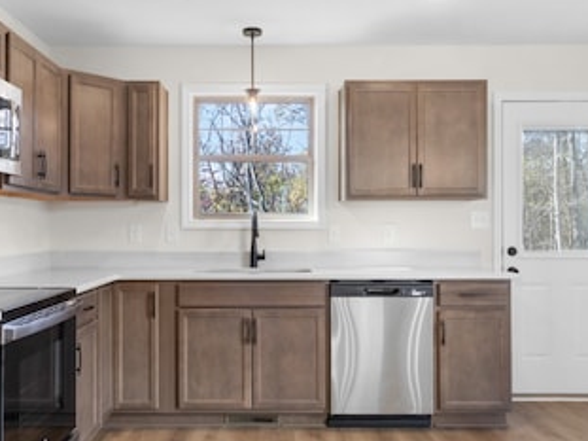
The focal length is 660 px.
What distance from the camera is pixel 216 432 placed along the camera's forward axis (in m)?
3.75

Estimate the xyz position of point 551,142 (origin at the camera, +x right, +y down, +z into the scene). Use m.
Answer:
(1.71, -0.52, 4.68)

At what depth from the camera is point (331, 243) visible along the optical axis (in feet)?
14.8

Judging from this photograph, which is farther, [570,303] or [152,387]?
[570,303]

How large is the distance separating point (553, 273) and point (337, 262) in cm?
144

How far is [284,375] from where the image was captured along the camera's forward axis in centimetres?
383

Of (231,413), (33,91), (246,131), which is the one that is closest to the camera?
(33,91)

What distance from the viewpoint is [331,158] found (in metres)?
4.56

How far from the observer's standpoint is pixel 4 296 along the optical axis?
2463 millimetres

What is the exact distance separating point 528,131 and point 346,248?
1457mm

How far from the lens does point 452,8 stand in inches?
153

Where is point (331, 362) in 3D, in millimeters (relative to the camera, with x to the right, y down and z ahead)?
(211, 831, 3859)

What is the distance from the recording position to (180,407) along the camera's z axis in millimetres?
3766

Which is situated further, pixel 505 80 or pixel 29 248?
pixel 505 80

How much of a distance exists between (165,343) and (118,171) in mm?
1119

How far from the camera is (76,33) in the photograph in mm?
4126

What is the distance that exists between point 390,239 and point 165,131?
1.68 metres

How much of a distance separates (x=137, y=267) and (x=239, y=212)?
797 millimetres

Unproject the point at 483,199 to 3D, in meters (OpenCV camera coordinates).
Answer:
(1.24, -0.13, 4.56)

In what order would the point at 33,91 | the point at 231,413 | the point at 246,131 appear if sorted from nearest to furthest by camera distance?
the point at 33,91 → the point at 231,413 → the point at 246,131

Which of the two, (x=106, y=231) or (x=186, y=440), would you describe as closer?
(x=186, y=440)

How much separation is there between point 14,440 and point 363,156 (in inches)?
111

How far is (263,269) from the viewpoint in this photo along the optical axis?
431cm
